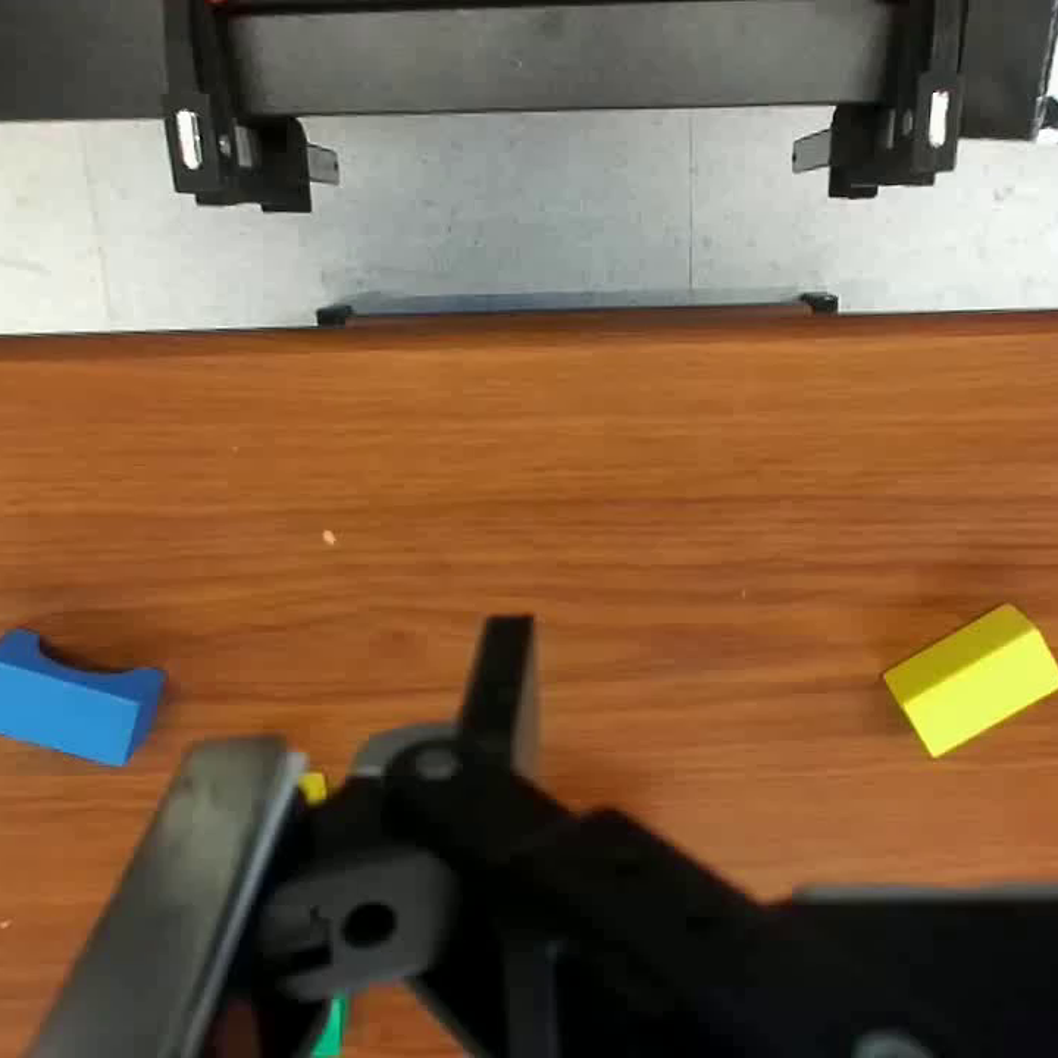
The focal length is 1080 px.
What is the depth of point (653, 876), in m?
0.09
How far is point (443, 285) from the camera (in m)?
1.12
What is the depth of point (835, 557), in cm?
44.0
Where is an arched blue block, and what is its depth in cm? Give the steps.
Position in the image: (63, 703)
Opposite edges: (48, 750), (74, 660)
Size in the image = sqrt((74 - 48)^2 + (750 - 660)^2) = 94 px
Real size ≈ 3.5 cm
Distance from the camera = focal length * real size / size in the image = 1080 * 3.5 / 94 = 40.2 cm
